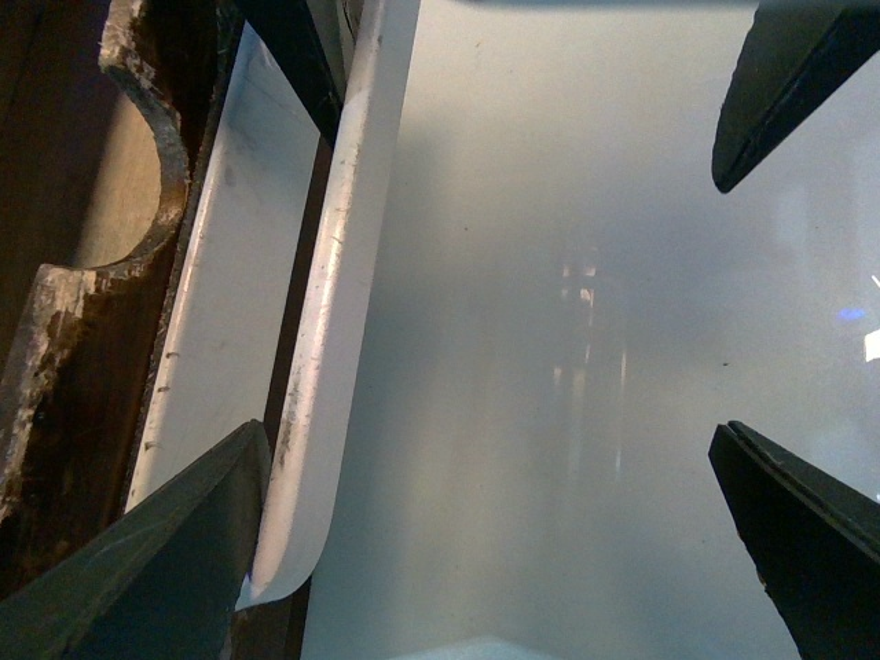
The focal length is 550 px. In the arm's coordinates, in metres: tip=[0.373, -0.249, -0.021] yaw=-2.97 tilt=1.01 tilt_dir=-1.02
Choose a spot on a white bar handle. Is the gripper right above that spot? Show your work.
White bar handle: at (337, 275)
Spot straight below the gripper: (640, 514)
Offset right in the picture ≈ -0.015 m
Offset up in the picture ≈ 0.027 m
Picture right, in the arm's axes = (cos(yaw), sin(yaw)) = (cos(-2.97), sin(-2.97)) = (-0.985, -0.171)
Picture up, in the arm's axes = (-sin(yaw), cos(yaw)) = (0.171, -0.985)
Move = offset right · picture right + offset up · picture up = -0.015 · (-0.985, -0.171) + 0.027 · (0.171, -0.985) = (0.019, -0.024) m
New position = tip + move = (0.373, -0.249) + (0.019, -0.024) = (0.392, -0.273) m
Length of the move = √(0.019² + (-0.024)²) = 0.031 m
Lined up (within 0.02 m)? 0.031 ≥ 0.02, so no
